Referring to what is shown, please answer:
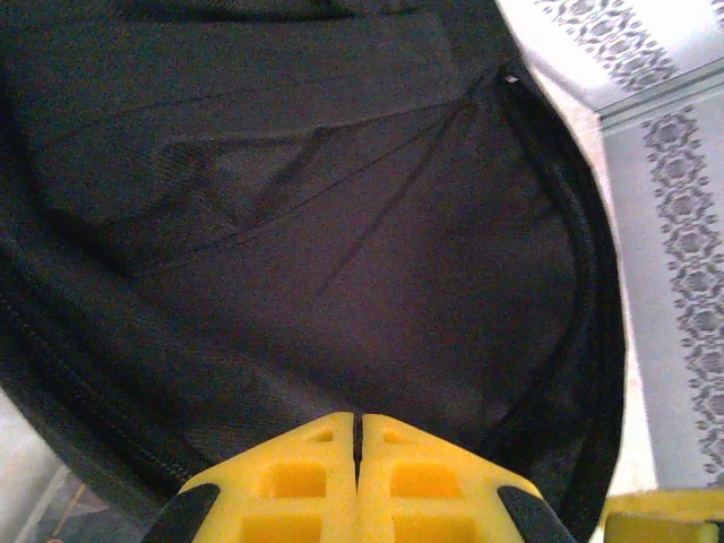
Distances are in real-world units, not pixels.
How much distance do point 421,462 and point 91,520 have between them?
0.170m

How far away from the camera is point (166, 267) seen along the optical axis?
174 mm

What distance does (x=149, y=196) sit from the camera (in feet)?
0.533

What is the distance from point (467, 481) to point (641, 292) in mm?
789

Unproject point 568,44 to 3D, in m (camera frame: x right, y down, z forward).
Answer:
(0.285, -0.307, 0.587)

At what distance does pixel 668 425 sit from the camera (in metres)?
0.673

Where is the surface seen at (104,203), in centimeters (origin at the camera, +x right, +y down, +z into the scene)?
(-8.8, -2.5, 15.5)

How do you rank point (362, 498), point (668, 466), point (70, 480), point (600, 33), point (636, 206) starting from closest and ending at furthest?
1. point (362, 498)
2. point (70, 480)
3. point (600, 33)
4. point (668, 466)
5. point (636, 206)

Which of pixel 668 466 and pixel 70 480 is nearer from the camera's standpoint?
pixel 70 480

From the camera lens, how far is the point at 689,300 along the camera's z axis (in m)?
0.665

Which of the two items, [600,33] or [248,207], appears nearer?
[248,207]

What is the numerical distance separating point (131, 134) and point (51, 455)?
13.5 centimetres

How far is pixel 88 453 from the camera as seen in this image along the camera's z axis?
0.445 feet

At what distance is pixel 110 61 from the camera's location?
0.540 ft

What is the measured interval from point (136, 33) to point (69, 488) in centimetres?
18.1

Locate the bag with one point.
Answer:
[341, 226]

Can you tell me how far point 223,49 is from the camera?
0.635 ft

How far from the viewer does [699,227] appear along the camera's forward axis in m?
0.661
